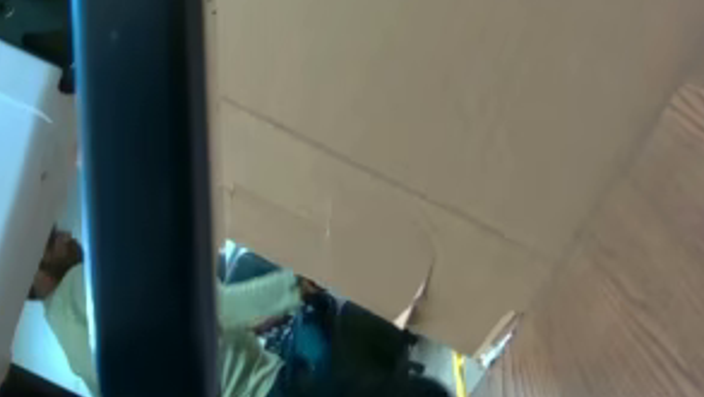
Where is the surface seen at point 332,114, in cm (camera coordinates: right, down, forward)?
(-2.4, -9.0, 84.9)

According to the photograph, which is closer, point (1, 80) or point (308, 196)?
point (1, 80)

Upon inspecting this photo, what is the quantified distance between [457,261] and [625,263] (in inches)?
7.44

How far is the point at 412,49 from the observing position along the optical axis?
82.7 centimetres

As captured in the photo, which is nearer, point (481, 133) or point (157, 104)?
point (157, 104)

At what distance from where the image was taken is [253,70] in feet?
2.742

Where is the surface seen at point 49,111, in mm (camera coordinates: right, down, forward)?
(-94, -27, 231)

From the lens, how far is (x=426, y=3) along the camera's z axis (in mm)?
813

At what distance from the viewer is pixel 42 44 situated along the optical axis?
225 mm

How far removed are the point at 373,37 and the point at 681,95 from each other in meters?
0.300

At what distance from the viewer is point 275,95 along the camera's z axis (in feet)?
2.768

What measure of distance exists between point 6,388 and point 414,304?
24.52 inches

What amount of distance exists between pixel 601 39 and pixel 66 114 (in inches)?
26.92

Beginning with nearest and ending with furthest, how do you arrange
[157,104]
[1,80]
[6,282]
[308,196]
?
[157,104] < [1,80] < [6,282] < [308,196]

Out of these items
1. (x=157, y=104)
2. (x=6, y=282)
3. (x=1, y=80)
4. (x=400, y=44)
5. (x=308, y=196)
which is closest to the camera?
(x=157, y=104)

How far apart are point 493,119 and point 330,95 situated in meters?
0.170

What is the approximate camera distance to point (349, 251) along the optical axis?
35.36 inches

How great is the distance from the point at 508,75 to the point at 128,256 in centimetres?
80.7

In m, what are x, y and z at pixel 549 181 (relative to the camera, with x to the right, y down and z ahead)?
(0.201, -0.017, 0.869)

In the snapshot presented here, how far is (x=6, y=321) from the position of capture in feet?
0.887

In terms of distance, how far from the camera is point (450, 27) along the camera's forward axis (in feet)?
2.692

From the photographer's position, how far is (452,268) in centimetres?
90.2
